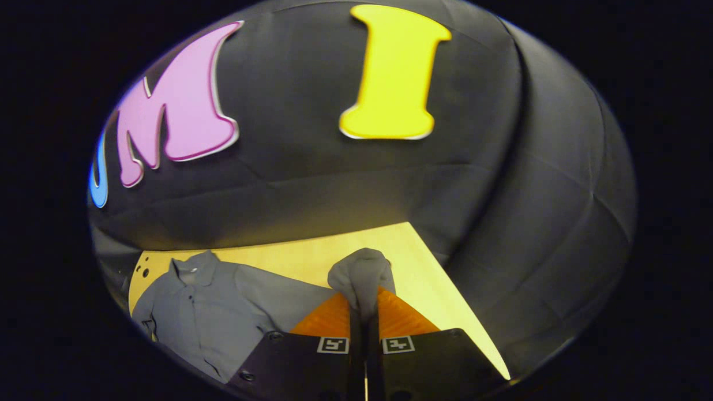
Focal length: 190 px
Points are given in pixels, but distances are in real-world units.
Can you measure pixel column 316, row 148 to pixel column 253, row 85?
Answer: 14.9 centimetres.
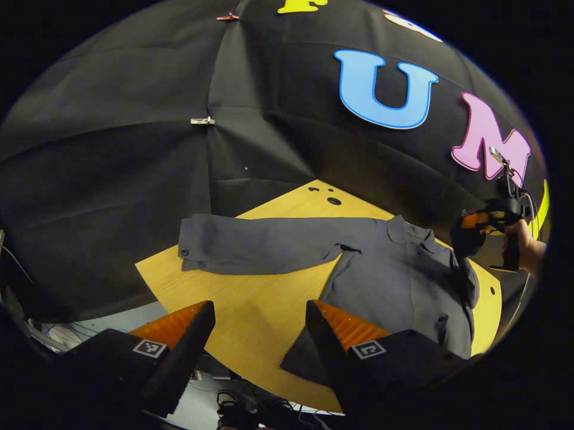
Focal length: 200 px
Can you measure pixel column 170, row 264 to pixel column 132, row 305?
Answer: 90.2 centimetres.
